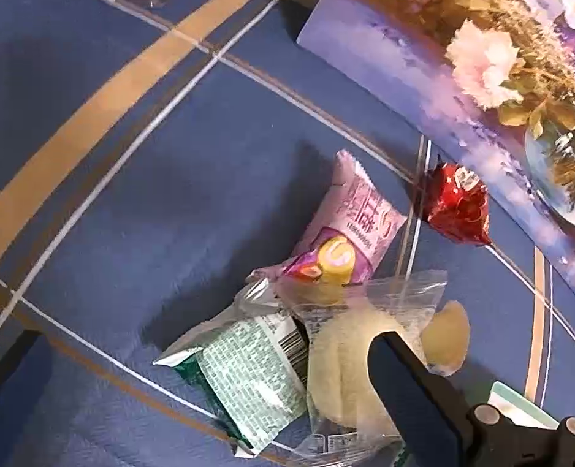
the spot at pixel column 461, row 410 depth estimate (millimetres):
77
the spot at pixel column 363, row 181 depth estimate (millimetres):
228
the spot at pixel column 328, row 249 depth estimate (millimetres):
198
